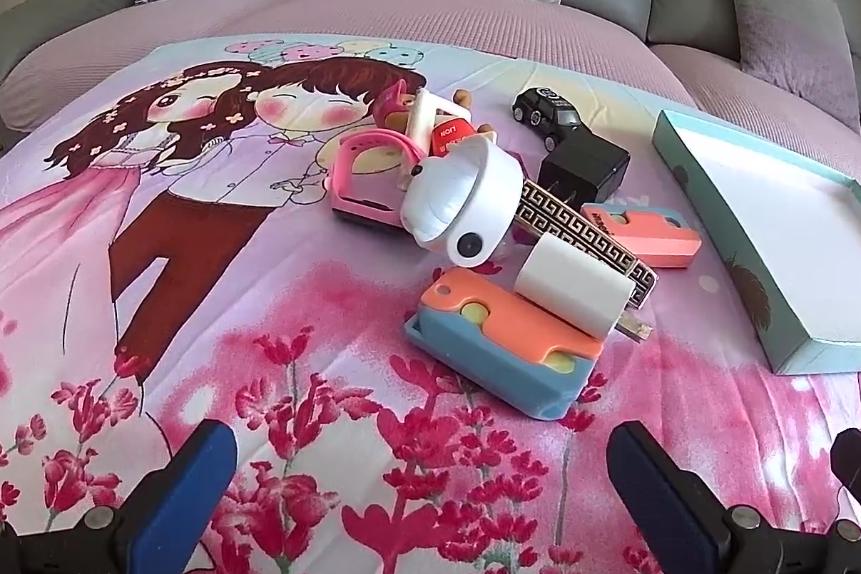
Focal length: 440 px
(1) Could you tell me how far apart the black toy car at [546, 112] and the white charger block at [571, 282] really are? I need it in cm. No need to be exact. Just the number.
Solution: 18
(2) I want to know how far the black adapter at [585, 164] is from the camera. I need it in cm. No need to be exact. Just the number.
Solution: 23
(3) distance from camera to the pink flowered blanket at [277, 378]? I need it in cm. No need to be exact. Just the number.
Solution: 16
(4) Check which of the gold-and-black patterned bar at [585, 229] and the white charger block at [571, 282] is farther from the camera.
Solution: gold-and-black patterned bar
